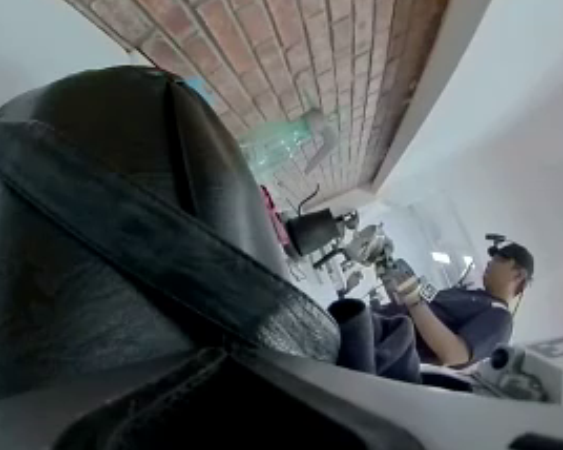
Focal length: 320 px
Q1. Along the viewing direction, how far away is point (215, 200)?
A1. about 138 mm

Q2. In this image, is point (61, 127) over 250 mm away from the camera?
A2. no

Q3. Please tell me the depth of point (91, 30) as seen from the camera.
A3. about 353 mm

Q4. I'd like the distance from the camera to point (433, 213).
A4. about 3544 mm

